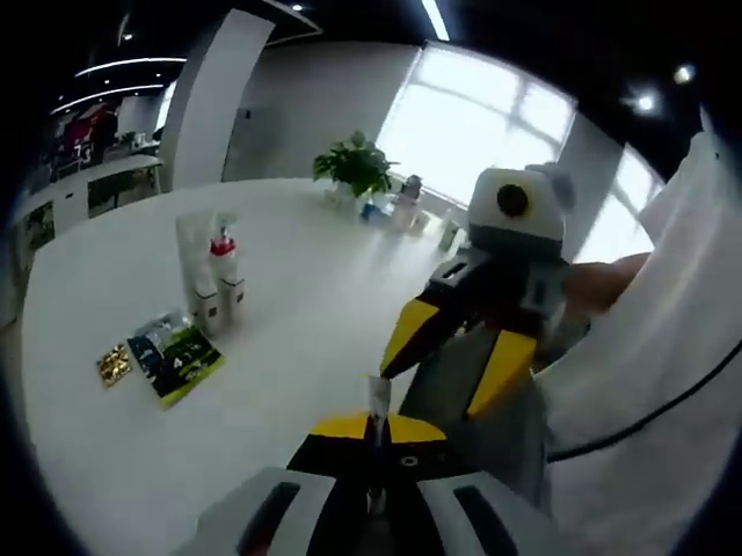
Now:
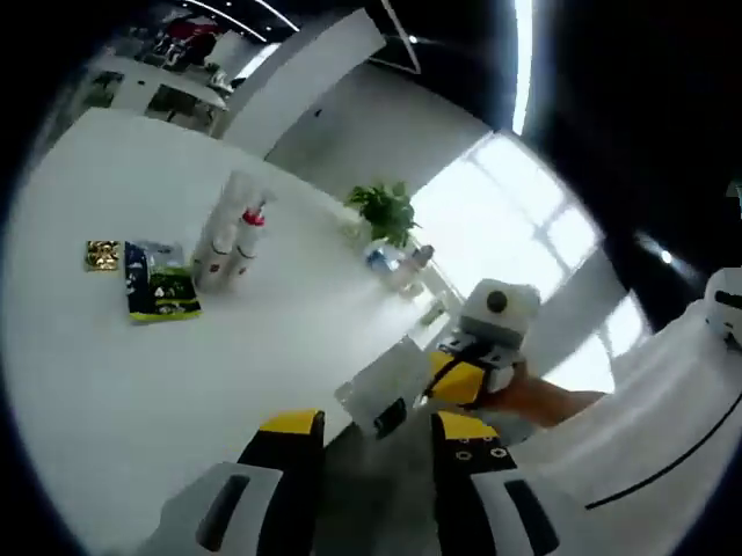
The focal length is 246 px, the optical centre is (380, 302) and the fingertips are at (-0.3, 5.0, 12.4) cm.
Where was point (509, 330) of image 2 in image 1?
[541, 238]
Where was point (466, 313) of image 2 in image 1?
[474, 220]
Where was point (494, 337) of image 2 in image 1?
[523, 250]
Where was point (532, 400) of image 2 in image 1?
[582, 291]
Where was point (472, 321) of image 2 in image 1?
[484, 229]
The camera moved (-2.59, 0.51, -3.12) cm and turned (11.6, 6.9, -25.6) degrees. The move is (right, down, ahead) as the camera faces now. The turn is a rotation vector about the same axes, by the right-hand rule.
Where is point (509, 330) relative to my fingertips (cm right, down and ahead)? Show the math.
In image 1: (541, 238)
Lens distortion: too large to triangulate
Depth by eye ≈ 22.3 cm
Right of the camera ≈ 13.1 cm
Down from the camera ≈ 2.9 cm
Offset = (right, down, depth) − fingertips = (13.1, 2.9, 22.3) − (-0.3, 5.0, 12.4) = (13.4, -2.1, 9.9) cm
If I closed now, would that point be between the fingertips? no
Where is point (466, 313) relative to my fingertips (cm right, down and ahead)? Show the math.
In image 1: (474, 220)
Lens distortion: too large to triangulate
Depth by eye ≈ 25.3 cm
Right of the camera ≈ 9.3 cm
Down from the camera ≈ 1.2 cm
Offset = (right, down, depth) − fingertips = (9.3, 1.2, 25.3) − (-0.3, 5.0, 12.4) = (9.6, -3.8, 12.9) cm
If I closed now, would that point be between the fingertips? no
